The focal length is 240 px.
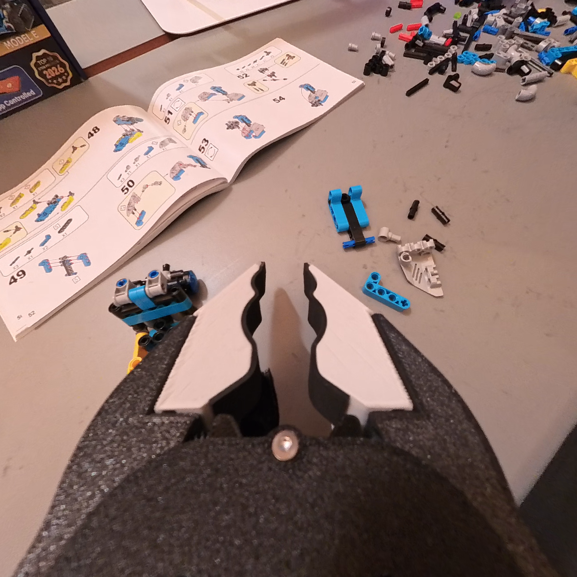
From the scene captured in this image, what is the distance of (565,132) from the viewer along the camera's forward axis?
0.723 ft

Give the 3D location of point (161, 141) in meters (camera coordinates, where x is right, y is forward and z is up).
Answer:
(-0.106, 0.203, 0.123)

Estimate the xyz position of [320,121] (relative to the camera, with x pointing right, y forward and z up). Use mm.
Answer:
(31, 234, 161)

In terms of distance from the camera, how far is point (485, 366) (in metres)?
0.151

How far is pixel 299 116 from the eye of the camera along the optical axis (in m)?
0.229

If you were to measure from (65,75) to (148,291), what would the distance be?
29.6 cm

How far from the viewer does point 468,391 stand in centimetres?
14.6

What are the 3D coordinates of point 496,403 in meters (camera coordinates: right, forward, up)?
(0.123, 0.143, -0.068)

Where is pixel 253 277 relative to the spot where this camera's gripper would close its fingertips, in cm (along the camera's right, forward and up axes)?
(-1.7, -3.5, -0.9)

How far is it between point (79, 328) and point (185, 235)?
96 millimetres

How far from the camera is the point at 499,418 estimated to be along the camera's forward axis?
0.460 ft

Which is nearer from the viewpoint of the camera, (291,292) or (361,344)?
(361,344)

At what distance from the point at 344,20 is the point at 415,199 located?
0.904ft

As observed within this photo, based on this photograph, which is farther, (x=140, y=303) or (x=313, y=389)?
(x=140, y=303)

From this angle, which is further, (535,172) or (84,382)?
(535,172)

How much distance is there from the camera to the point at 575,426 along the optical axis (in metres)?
0.135

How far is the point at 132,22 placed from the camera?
0.304 metres

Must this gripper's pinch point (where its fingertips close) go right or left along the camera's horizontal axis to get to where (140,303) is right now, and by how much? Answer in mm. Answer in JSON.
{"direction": "left", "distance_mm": 80}

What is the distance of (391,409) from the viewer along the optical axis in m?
0.063

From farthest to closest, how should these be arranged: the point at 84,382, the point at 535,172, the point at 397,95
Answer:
the point at 397,95 > the point at 535,172 > the point at 84,382

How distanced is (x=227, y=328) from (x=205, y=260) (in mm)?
109

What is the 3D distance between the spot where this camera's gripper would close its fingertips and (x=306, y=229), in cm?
5.1

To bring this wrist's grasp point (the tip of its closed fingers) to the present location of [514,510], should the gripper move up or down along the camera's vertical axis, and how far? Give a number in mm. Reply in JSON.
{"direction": "down", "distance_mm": 57}

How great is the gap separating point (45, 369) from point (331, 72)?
36.0 centimetres

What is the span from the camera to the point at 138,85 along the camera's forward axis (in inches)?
10.18

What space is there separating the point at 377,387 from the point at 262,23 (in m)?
0.426

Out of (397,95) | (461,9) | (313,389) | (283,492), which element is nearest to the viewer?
(283,492)
